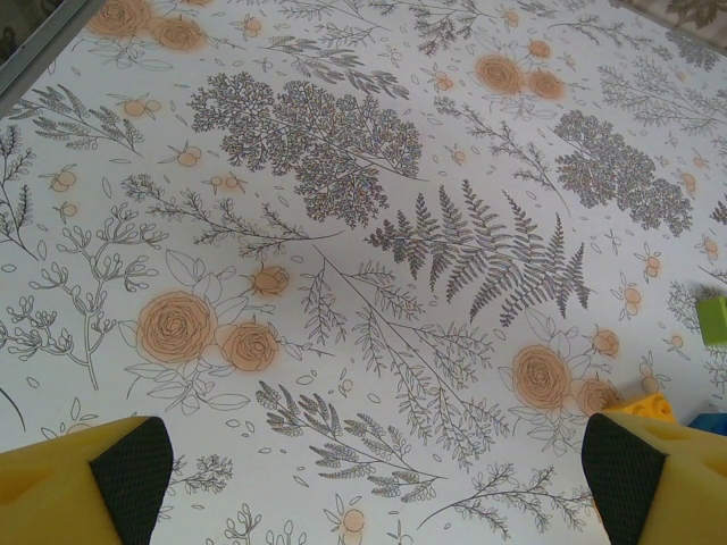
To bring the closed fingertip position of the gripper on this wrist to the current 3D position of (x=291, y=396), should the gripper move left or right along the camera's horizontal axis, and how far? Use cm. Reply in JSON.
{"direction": "left", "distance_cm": 4.3}

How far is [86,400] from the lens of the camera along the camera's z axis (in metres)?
0.22

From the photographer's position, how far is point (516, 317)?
0.932ft

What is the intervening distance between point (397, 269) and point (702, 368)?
0.739ft

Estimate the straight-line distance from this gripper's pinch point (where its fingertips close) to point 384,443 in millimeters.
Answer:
158

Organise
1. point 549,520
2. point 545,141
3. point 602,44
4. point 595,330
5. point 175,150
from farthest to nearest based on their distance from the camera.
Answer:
1. point 602,44
2. point 545,141
3. point 595,330
4. point 175,150
5. point 549,520

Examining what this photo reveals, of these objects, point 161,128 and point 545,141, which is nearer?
point 161,128

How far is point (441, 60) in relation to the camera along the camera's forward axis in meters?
0.35

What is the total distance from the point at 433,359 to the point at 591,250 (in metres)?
0.15

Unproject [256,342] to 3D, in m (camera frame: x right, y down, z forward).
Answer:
(-0.061, 0.038, 0.244)

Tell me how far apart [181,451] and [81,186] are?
0.16 metres

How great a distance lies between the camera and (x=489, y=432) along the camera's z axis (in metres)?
0.26

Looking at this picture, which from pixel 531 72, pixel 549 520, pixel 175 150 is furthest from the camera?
pixel 531 72

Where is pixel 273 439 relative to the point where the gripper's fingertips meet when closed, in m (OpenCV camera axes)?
(-0.051, 0.052, 0.135)

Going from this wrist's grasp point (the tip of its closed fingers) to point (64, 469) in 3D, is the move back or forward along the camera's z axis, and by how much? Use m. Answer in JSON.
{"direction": "back", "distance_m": 0.025}

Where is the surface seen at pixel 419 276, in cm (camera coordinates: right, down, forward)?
(3.3, 0.2, 27.9)

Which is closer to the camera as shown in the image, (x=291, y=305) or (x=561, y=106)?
(x=291, y=305)

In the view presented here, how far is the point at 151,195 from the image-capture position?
25.8 cm

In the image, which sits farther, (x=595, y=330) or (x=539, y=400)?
(x=595, y=330)

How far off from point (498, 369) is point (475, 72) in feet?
0.77

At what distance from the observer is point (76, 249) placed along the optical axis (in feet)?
0.79

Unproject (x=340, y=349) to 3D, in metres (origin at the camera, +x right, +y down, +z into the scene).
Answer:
(-0.015, 0.043, 0.252)

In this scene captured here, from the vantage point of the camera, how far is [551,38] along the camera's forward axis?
1.265ft

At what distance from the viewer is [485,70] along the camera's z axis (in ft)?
1.16

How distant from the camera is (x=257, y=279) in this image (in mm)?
255

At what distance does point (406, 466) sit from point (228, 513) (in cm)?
9.3

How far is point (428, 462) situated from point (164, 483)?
0.584 ft
